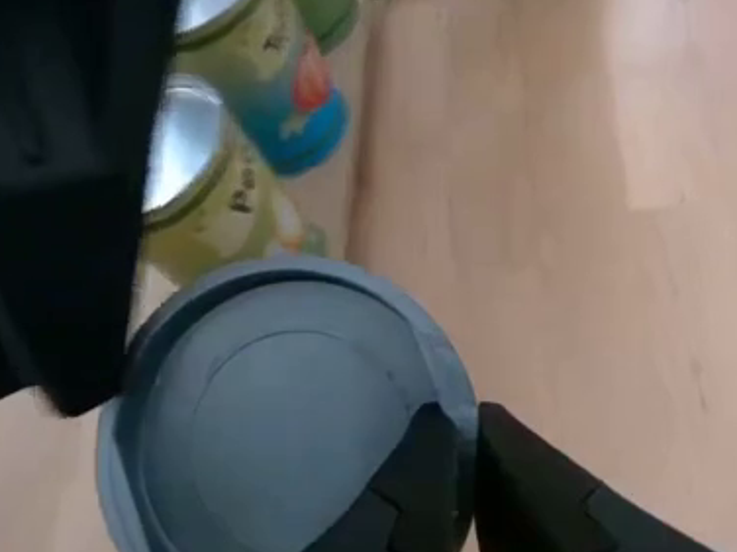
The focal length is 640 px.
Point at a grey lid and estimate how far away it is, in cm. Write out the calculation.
Location: (291, 357)
Edges: (100, 486), (439, 333)
Apparent size = √((439 − 100)² + (486 − 333)²) = 372 px
True size ≈ 6.2 cm
Depth = focal length × true size ÷ apparent size = 640 × 6.2 ÷ 372 = 10.7 cm
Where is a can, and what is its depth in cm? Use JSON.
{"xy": [244, 40], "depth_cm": 26.4}
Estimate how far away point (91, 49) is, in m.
0.085
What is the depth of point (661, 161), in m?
0.330
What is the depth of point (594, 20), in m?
0.380
